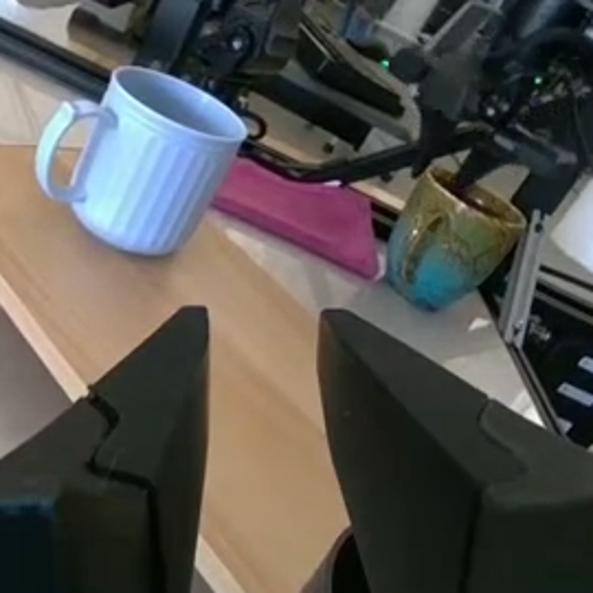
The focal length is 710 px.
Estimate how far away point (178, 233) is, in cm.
42.5
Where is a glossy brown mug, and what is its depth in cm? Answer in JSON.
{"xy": [455, 240], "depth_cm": 64.9}
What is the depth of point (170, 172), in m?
0.391
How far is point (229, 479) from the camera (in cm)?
30.7
